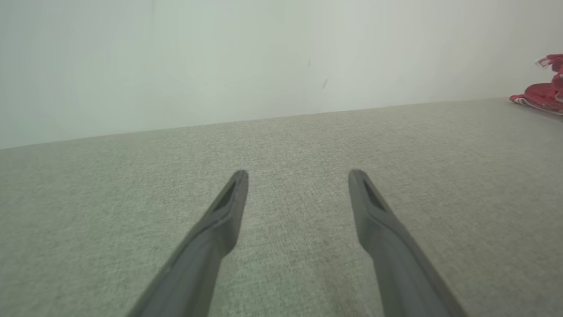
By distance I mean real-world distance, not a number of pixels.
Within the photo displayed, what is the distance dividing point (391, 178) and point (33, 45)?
1.623 ft

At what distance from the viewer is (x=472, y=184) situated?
0.174 meters

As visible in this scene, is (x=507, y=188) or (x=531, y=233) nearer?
(x=531, y=233)

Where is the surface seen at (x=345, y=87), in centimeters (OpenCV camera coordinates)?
(13.0, -14.4, 50.4)

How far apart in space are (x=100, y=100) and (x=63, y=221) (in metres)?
0.327

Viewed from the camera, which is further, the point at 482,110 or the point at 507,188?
the point at 482,110

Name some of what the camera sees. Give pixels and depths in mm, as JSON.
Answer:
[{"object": "pale wall", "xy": [222, 41], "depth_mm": 414}]

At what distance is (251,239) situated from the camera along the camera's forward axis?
134 millimetres

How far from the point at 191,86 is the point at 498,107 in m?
0.487

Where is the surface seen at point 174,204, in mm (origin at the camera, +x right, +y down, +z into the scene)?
(-67, 29, 160)

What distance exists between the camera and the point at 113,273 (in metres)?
0.119

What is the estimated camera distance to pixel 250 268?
0.391ft

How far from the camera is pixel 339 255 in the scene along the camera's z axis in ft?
0.406

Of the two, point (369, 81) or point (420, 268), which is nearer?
point (420, 268)

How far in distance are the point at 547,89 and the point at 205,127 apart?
0.487 meters

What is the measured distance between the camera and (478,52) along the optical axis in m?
0.544

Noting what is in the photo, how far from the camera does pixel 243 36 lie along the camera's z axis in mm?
418

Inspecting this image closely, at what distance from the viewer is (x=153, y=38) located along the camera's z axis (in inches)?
15.35
